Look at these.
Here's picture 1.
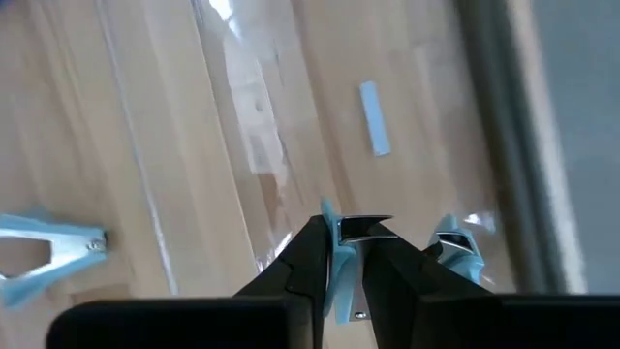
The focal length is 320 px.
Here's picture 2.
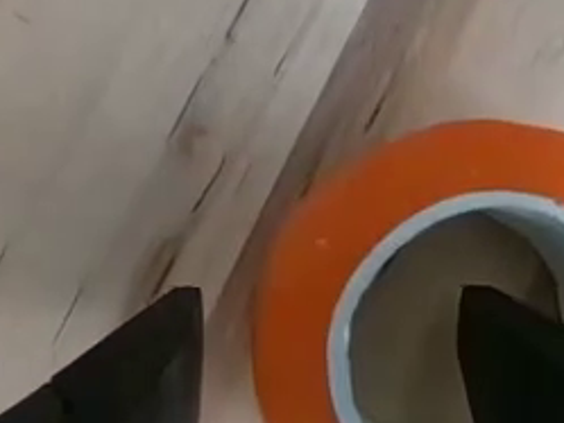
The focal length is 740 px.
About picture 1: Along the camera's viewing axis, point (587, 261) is 0.194 meters out.
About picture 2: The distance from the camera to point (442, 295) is 0.116 meters.
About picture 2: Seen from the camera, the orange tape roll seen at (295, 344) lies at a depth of 0.098 meters.
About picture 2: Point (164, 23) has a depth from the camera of 0.115 meters.
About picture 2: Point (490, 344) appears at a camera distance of 0.093 meters.
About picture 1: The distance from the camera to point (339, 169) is 0.189 meters.
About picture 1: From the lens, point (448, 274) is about 0.065 meters away.
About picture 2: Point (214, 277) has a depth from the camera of 0.117 meters.
